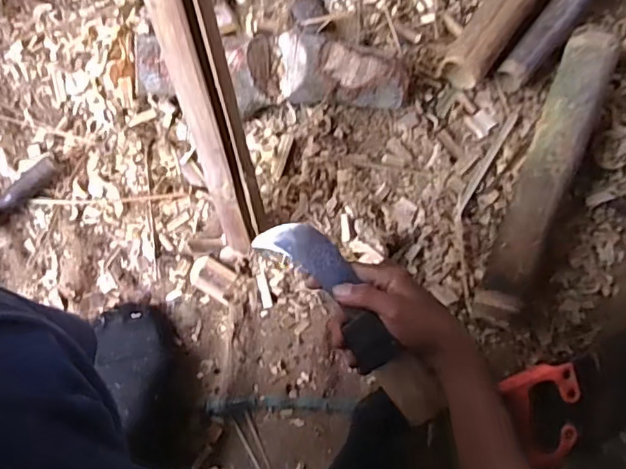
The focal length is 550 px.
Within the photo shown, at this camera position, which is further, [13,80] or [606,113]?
[606,113]

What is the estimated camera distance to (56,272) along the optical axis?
0.626 m

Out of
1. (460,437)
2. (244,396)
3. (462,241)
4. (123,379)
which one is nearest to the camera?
(460,437)

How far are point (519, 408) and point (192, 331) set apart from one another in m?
0.409

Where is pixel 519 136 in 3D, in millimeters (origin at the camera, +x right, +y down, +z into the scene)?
(280, -134, 759)

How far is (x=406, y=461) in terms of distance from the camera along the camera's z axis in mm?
598

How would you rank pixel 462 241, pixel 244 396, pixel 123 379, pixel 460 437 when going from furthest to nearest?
1. pixel 462 241
2. pixel 244 396
3. pixel 123 379
4. pixel 460 437

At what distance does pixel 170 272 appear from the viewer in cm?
65.5

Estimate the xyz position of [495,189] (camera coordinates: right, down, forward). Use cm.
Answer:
(24.5, -6.1, 75.3)

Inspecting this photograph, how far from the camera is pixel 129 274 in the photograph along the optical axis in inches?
25.36

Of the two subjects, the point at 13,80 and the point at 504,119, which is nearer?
the point at 13,80

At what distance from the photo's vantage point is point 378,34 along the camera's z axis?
0.732 meters

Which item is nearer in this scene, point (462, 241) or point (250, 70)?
point (250, 70)

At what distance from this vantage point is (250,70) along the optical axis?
638 millimetres

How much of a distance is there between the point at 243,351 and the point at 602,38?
0.608 metres

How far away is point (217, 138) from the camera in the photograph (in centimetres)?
53.1

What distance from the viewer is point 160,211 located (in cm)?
65.7

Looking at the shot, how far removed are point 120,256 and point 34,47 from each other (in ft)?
0.906

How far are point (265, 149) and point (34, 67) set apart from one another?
0.972 feet

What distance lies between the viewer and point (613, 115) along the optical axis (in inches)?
30.97

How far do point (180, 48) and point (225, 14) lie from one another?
10.46 inches

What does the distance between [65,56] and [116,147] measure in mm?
129

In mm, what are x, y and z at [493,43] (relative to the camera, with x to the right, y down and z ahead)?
(229, -242, 704)
